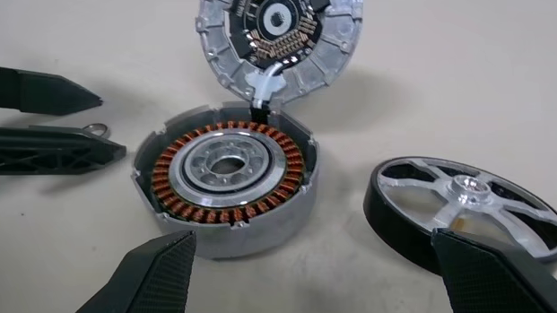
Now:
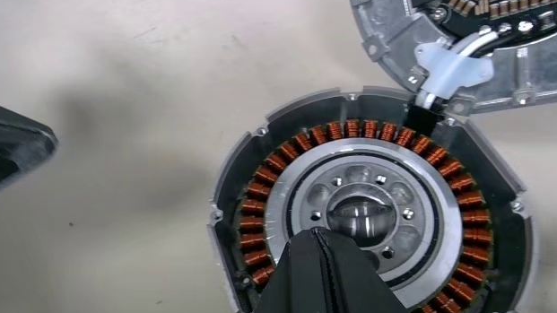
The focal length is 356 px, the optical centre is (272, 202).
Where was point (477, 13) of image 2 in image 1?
[271, 56]
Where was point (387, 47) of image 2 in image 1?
[231, 80]
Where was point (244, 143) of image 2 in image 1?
[151, 137]
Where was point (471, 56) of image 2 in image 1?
[273, 75]
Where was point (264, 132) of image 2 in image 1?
[164, 132]
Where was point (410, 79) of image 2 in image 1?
[246, 93]
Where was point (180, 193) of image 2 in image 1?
[111, 190]
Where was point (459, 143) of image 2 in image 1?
[282, 124]
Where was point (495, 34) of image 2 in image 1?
[281, 64]
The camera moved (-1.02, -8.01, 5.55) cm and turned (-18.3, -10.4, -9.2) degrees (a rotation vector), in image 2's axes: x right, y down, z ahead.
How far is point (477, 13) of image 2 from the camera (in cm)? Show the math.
In image 1: (271, 56)
Lens distortion: small
Without the rotation = (271, 56) rotated by (18.3, 10.4, 9.2) degrees = (384, -101)
Parallax in y = -101 − 13 = -114 px
Pixels from centre = -101 − 202 = -303 px
Depth = (focal length × move down − pixels from centre × move ahead) / parallax = (356 × (-8.01) − (-303) × 5.55) / (-114) = (-2851.56 − (-1681.65)) / (-114) = -1169.91 / (-114) = 10.3 cm
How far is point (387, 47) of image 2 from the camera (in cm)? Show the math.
In image 1: (231, 80)
Lens distortion: small
Without the rotation = (231, 80) rotated by (18.3, 10.4, 9.2) degrees = (329, -69)
Parallax in y = -69 − 47 = -116 px
Pixels from centre = -69 − 202 = -271 px
Depth = (focal length × move down − pixels from centre × move ahead) / parallax = (356 × (-8.01) − (-271) × 5.55) / (-116) = (-2851.56 − (-1504.05)) / (-116) = -1347.51 / (-116) = 11.6 cm
